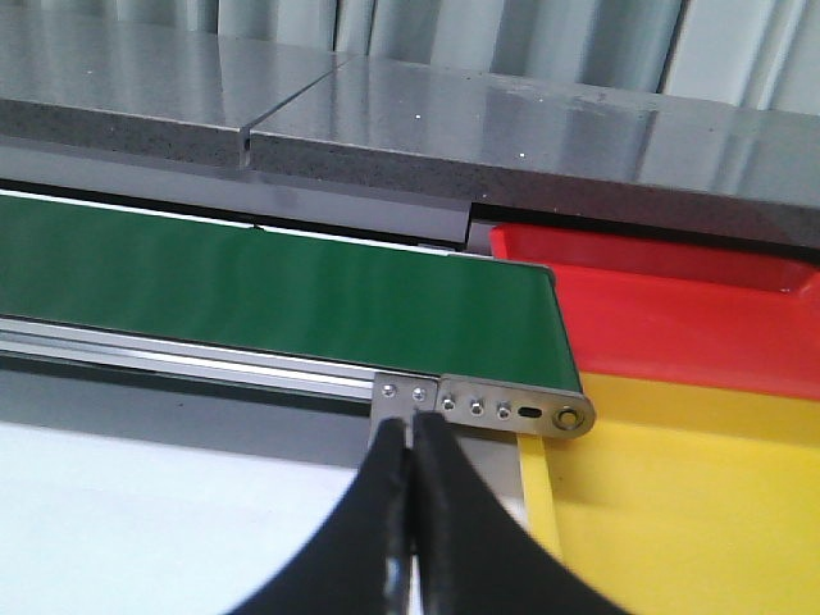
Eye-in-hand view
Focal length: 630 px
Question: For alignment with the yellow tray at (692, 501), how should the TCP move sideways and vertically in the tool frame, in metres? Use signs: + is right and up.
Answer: [0.157, -0.165]

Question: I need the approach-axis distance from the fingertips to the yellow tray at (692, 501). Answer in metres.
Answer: 0.197

